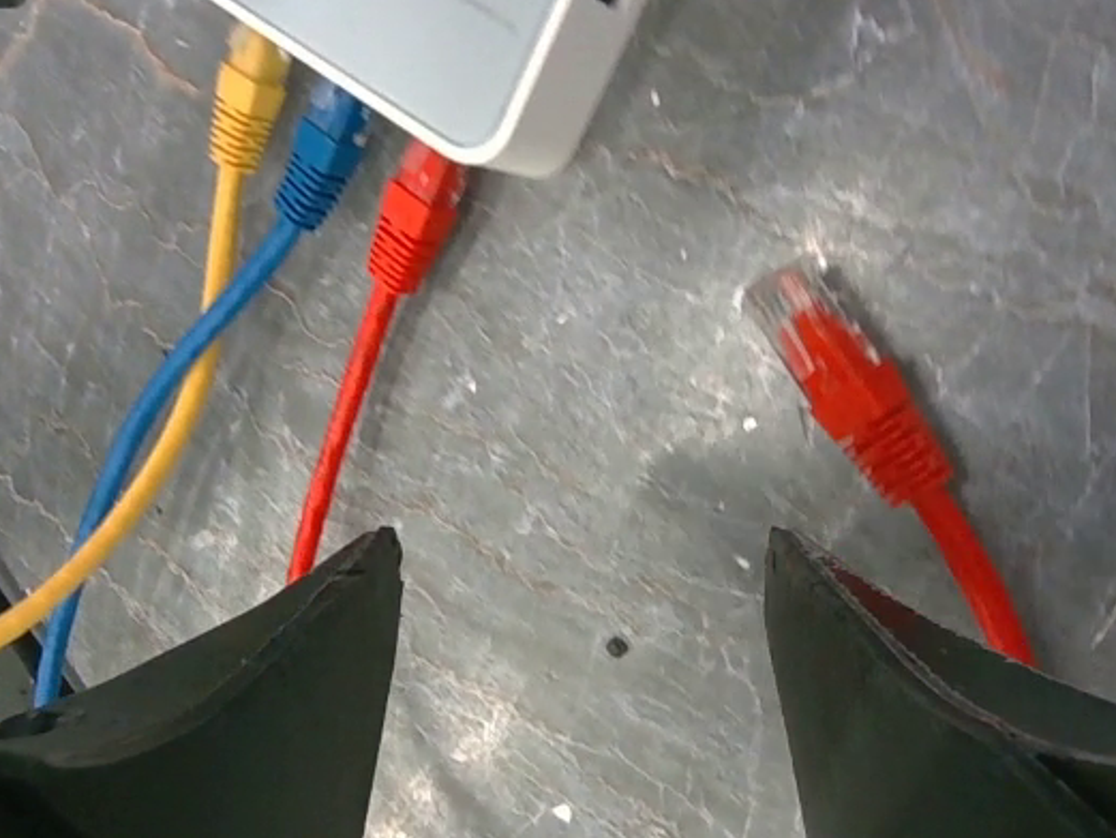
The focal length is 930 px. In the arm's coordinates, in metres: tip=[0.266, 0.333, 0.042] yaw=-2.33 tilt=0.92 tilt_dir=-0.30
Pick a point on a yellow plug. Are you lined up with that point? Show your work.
Yellow plug: pixel (247, 97)
Spot straight below the gripper: (675, 516)
Offset right in the picture ≈ -0.098 m
Offset up in the picture ≈ 0.090 m
Picture right, in the arm's axes = (cos(yaw), sin(yaw)) = (cos(-2.33), sin(-2.33)) = (-0.688, -0.725)
Picture up, in the arm's axes = (-sin(yaw), cos(yaw)) = (0.725, -0.688)
Move = offset right × picture right + offset up × picture up = -0.098 × (-0.688, -0.725) + 0.090 × (0.725, -0.688) = (0.133, 0.009) m
Goal = tip + move = (0.266, 0.333) + (0.133, 0.009) = (0.399, 0.342) m
Distance to move = √(0.133² + 0.009²) = 0.133 m
Lined up (within 0.02 m)? 0.133 ≥ 0.02, so no
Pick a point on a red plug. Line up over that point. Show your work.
Red plug: pixel (412, 221)
Spot straight below the gripper: (675, 516)
Offset right in the picture ≈ -0.050 m
Offset up in the picture ≈ 0.059 m
Picture right, in the arm's axes = (cos(yaw), sin(yaw)) = (cos(-2.33), sin(-2.33)) = (-0.688, -0.725)
Picture up, in the arm's axes = (-sin(yaw), cos(yaw)) = (0.725, -0.688)
Move = offset right × picture right + offset up × picture up = -0.050 × (-0.688, -0.725) + 0.059 × (0.725, -0.688) = (0.077, -0.004) m
Goal = tip + move = (0.266, 0.333) + (0.077, -0.004) = (0.343, 0.329) m
Distance to move = √(0.077² + (-0.004)²) = 0.077 m
Already lined up (within 0.02 m)? 0.077 ≥ 0.02, so no
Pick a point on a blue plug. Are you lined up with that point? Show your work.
Blue plug: pixel (322, 157)
Spot straight below the gripper: (675, 516)
Offset right in the picture ≈ -0.074 m
Offset up in the picture ≈ 0.074 m
Picture right, in the arm's axes = (cos(yaw), sin(yaw)) = (cos(-2.33), sin(-2.33)) = (-0.688, -0.725)
Picture up, in the arm's axes = (-sin(yaw), cos(yaw)) = (0.725, -0.688)
Move = offset right × picture right + offset up × picture up = -0.074 × (-0.688, -0.725) + 0.074 × (0.725, -0.688) = (0.105, 0.003) m
Goal = tip + move = (0.266, 0.333) + (0.105, 0.003) = (0.371, 0.336) m
Distance to move = √(0.105² + 0.003²) = 0.105 m
Lined up (within 0.02 m)? 0.105 ≥ 0.02, so no
